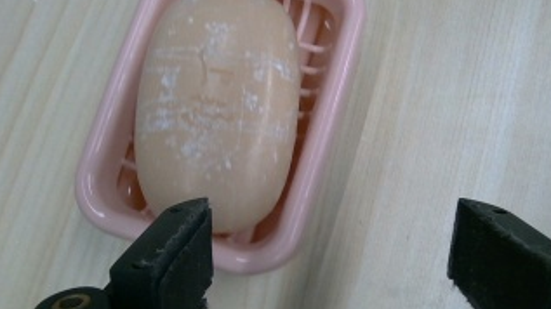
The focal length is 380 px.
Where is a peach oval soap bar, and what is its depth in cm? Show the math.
Pixel: (218, 96)
Edge pixels: (137, 102), (296, 117)
Span in pixels = sqrt((296 - 137)^2 + (117 - 102)^2) = 160 px
Real span ≈ 5.6 cm
Distance = focal length * real span / span in pixels = 380 * 5.6 / 160 = 13.3 cm
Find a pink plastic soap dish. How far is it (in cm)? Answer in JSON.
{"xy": [325, 13], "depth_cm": 15.6}
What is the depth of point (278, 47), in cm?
13.0
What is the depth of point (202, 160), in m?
0.123
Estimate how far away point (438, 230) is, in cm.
16.2
